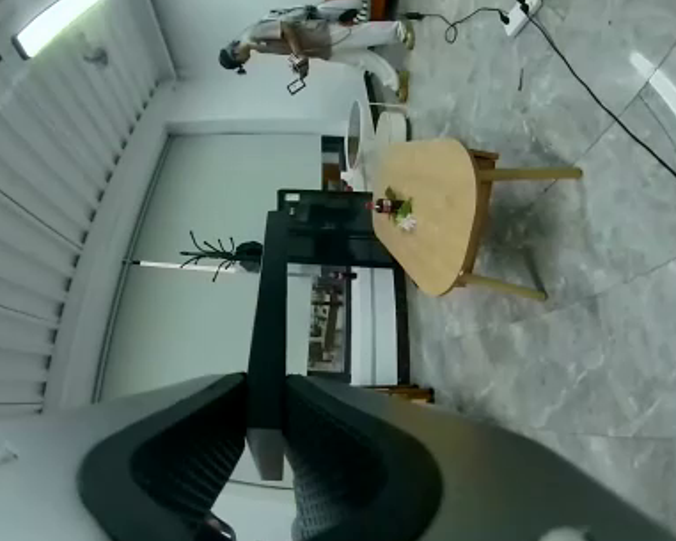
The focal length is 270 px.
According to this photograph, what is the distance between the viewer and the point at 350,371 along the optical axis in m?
2.31

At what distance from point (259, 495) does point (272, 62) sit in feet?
15.46

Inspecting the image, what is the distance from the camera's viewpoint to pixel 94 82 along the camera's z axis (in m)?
1.49

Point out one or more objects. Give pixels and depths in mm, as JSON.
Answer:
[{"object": "table", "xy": [435, 219], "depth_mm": 898}]

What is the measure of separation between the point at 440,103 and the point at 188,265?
8.003 feet

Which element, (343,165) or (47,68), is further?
(343,165)

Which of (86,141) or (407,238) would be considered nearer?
(407,238)

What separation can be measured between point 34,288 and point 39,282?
7.9cm

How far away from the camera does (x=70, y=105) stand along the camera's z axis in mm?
1285

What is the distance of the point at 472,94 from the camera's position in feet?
4.16

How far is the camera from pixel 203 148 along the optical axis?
268.6 centimetres

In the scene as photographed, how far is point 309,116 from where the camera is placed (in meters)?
2.75

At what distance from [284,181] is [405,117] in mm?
1323

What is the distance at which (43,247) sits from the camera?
130.9 centimetres

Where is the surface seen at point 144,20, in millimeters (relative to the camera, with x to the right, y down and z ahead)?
(-2080, -2981, 1812)

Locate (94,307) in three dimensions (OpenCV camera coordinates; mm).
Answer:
(-2135, 390, 1769)

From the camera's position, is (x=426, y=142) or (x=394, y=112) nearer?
(x=426, y=142)

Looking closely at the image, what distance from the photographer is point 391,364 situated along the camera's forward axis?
6.756 ft
